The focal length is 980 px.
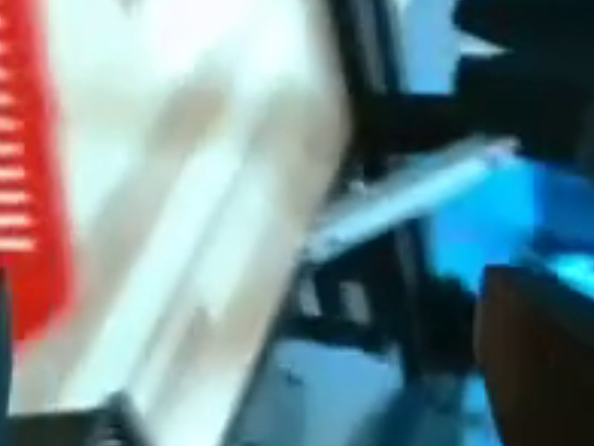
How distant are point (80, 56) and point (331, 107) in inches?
11.96

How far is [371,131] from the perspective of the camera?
2.273 ft

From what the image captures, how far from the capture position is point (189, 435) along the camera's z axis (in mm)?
489

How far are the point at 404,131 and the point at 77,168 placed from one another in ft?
1.149

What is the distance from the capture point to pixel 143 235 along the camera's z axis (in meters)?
0.429

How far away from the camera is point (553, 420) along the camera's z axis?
0.095 meters

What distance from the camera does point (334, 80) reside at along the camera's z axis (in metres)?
0.656

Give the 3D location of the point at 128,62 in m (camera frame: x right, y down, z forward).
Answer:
(-0.071, -0.068, 0.404)

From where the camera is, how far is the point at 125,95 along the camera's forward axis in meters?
0.404

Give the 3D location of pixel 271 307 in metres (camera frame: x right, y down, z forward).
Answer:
(-0.017, 0.048, 0.577)

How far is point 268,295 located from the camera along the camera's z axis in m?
0.575

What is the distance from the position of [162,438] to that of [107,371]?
6.7cm

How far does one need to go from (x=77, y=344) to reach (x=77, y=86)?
0.102m

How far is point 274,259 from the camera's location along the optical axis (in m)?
0.576

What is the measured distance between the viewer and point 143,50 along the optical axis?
0.414m

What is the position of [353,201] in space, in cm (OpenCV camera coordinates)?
(3.4, -1.5, 65.3)
